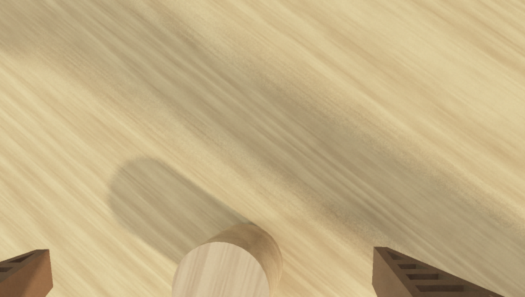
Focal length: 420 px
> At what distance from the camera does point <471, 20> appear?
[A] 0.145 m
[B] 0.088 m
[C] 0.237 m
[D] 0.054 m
C
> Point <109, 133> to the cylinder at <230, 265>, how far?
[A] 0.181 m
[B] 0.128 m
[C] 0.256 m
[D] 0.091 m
B
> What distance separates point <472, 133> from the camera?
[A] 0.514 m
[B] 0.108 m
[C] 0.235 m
C
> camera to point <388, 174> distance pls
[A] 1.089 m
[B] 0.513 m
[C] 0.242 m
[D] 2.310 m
C
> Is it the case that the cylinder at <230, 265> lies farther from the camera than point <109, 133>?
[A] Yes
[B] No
B
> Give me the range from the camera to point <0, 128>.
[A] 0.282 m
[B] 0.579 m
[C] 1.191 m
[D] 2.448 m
A
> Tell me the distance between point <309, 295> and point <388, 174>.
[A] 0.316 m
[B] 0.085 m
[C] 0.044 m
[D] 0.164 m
B
